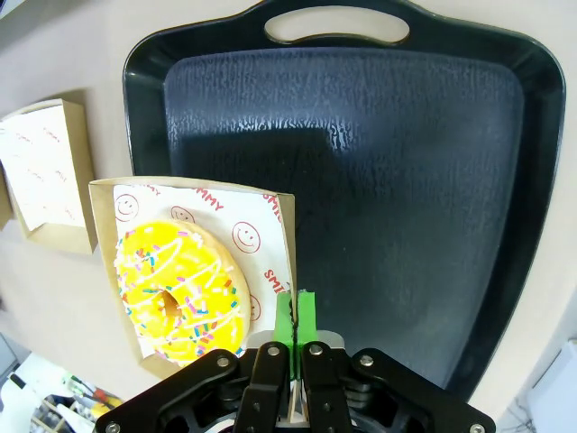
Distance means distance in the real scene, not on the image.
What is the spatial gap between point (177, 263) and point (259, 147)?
4.03 inches

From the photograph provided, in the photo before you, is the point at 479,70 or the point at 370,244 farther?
the point at 370,244

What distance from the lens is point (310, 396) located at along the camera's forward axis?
7.9 centimetres

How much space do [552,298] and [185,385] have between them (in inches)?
11.57

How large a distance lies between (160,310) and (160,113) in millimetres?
142

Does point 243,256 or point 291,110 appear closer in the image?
point 243,256

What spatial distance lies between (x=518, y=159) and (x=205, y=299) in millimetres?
214

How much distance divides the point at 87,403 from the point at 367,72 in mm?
1044

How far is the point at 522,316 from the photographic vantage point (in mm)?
230

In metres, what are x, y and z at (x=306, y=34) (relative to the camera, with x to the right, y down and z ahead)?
(0.011, -0.117, 0.179)

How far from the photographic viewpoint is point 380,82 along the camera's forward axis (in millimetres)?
183

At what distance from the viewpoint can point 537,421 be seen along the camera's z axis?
45.38 inches

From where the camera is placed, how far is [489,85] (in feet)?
0.55

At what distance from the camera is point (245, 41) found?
0.598ft

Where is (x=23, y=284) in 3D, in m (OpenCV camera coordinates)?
(-0.424, 0.097, 0.393)

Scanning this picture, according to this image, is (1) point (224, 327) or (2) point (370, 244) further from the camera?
(2) point (370, 244)

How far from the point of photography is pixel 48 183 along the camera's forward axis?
0.29m

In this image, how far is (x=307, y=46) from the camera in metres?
0.18

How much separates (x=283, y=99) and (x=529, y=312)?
10.64 inches

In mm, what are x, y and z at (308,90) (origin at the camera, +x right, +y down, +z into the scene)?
(12, -84, 194)

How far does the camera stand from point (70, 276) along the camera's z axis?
34.1cm

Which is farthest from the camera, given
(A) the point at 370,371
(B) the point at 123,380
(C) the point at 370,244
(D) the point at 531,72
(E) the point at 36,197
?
(B) the point at 123,380

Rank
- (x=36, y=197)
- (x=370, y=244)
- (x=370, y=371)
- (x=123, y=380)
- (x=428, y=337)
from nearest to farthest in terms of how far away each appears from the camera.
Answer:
1. (x=370, y=371)
2. (x=370, y=244)
3. (x=428, y=337)
4. (x=36, y=197)
5. (x=123, y=380)
